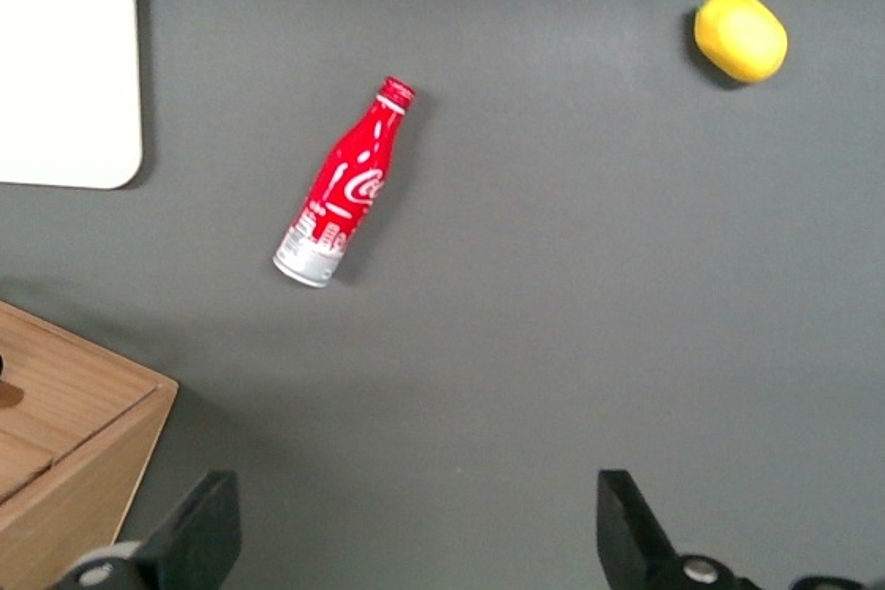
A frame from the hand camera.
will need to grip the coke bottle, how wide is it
about 5.3 cm
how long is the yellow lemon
about 8.1 cm
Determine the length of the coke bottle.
about 19.2 cm
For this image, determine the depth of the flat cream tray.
about 52.8 cm
